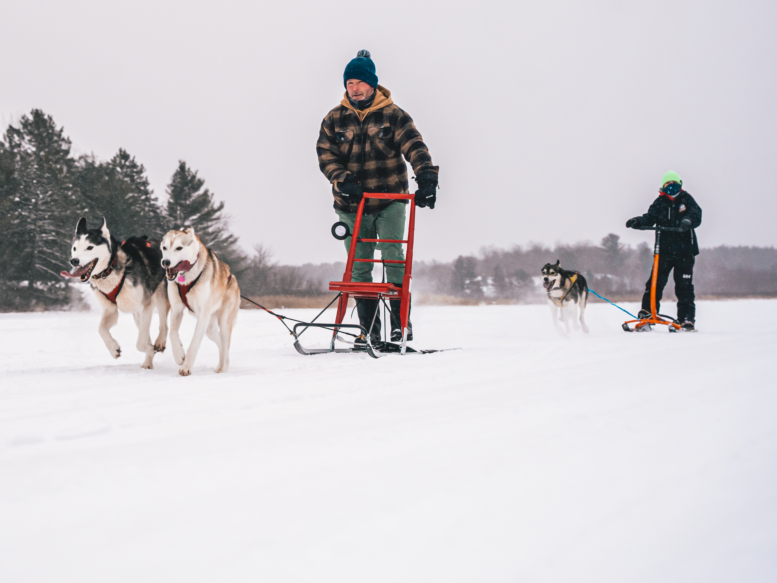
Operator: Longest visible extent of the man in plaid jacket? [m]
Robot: 1.90
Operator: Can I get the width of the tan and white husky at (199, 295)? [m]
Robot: 0.35
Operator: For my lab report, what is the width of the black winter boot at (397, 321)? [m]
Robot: 0.12
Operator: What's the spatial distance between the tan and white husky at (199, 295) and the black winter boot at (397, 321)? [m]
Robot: 1.42
